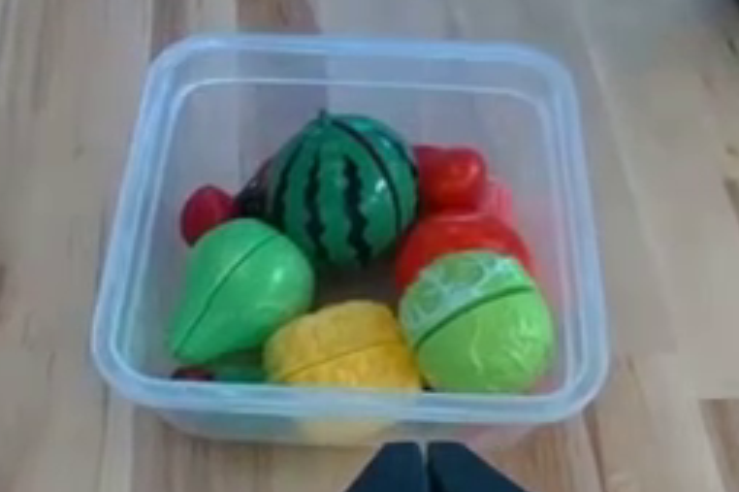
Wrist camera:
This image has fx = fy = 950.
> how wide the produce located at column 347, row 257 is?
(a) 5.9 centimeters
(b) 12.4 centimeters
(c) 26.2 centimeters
(a) 5.9 centimeters
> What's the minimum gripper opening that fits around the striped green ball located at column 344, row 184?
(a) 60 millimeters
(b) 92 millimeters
(a) 60 millimeters
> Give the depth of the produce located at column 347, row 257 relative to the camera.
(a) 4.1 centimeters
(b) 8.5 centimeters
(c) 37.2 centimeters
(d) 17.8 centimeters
(c) 37.2 centimeters
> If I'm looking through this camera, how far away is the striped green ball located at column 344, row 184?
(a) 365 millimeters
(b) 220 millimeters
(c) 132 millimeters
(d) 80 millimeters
(a) 365 millimeters
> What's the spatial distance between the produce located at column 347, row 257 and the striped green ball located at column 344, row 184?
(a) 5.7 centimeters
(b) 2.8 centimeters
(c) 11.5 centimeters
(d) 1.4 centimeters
(b) 2.8 centimeters
